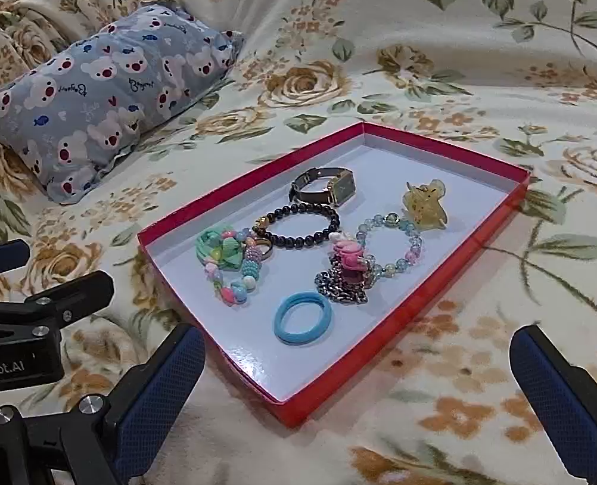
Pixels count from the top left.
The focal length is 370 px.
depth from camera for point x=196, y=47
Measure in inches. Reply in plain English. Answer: The camera sees point x=196, y=47 at a depth of 28.0 in.
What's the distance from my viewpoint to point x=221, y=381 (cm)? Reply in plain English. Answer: Point x=221, y=381 sits 19.6 cm from the camera.
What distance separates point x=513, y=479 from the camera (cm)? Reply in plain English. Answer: Along the camera's viewing axis, point x=513, y=479 is 10.9 cm out.
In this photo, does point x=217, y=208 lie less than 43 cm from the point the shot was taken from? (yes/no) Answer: Yes.
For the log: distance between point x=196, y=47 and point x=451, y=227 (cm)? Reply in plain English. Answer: The distance from point x=196, y=47 to point x=451, y=227 is 70.1 cm.
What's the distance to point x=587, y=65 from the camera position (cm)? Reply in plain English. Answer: Relative to the camera, point x=587, y=65 sits at a depth of 38.5 cm.
